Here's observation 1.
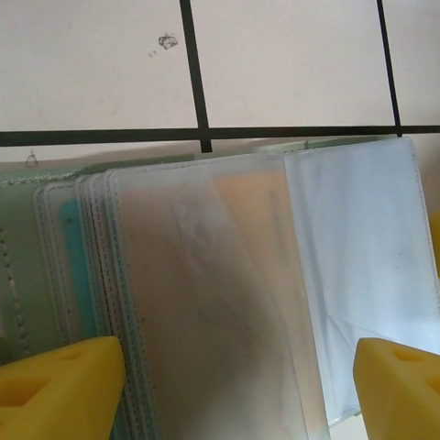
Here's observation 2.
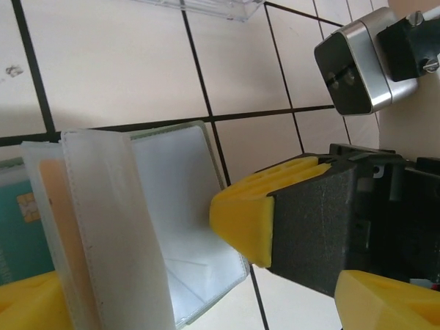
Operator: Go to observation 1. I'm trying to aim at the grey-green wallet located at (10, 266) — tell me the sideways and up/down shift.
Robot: left 5.8 cm, up 2.2 cm
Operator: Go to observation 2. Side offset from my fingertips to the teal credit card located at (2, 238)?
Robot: left 7.5 cm
